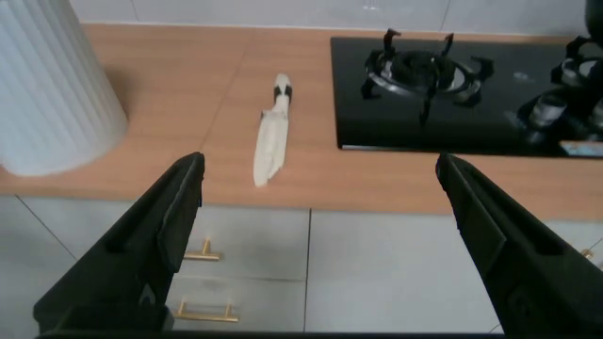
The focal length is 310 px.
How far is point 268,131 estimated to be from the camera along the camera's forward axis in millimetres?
437

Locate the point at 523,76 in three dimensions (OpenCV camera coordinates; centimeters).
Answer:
(43.8, -17.9, 59.6)

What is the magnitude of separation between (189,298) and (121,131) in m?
0.42

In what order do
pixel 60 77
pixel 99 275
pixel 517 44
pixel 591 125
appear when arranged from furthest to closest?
pixel 517 44 → pixel 591 125 → pixel 60 77 → pixel 99 275

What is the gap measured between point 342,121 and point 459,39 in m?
0.53

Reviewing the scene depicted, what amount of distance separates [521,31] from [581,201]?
65.9 centimetres

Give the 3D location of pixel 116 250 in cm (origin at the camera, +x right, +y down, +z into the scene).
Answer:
(-4.6, 2.1, 7.8)

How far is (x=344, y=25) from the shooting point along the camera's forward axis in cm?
82.7

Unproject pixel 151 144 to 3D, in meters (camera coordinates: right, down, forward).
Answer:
(-0.210, -0.034, 0.434)

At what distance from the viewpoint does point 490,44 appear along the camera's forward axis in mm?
707

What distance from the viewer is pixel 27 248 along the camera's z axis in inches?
21.37

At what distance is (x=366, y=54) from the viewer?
65.1cm

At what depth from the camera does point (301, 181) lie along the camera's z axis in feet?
1.28

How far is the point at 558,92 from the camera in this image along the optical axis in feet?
1.81

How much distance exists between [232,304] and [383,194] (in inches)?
18.56

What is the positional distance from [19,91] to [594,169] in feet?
2.34

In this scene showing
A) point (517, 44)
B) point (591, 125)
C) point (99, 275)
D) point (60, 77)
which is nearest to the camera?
point (99, 275)

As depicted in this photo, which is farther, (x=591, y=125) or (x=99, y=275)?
(x=591, y=125)

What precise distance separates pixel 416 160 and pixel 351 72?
0.824ft

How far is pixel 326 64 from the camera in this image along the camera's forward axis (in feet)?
2.04

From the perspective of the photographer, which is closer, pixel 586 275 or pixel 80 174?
pixel 586 275

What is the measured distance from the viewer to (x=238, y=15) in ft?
2.68

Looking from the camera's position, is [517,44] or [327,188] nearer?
[327,188]
